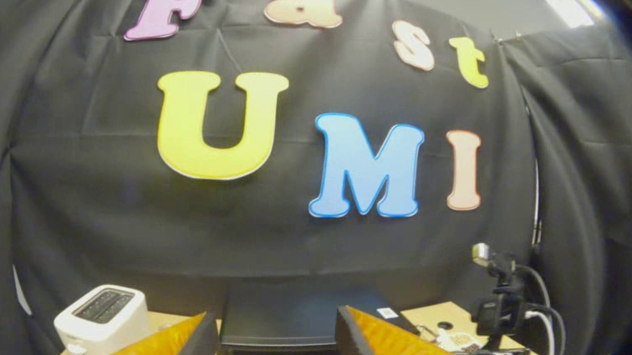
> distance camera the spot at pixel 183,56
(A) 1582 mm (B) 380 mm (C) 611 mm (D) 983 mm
C
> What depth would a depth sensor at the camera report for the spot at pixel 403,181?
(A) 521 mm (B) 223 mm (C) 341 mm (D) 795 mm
D
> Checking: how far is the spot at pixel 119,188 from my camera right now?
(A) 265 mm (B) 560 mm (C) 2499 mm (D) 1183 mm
B
